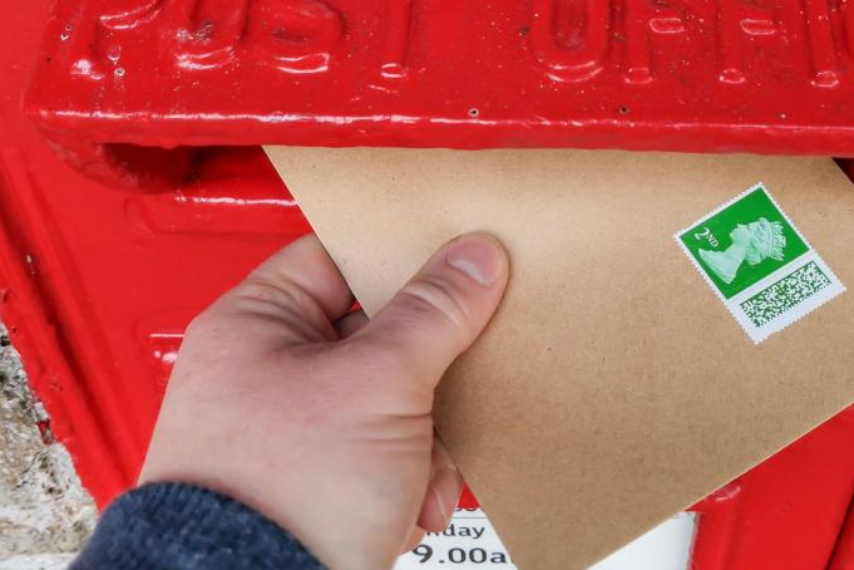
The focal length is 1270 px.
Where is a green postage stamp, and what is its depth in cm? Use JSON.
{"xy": [759, 264], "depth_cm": 36.6}
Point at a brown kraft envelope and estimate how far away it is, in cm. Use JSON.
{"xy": [630, 319], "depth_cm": 36.9}
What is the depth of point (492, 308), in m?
0.368
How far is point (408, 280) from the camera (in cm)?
37.0
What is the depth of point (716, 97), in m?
0.313
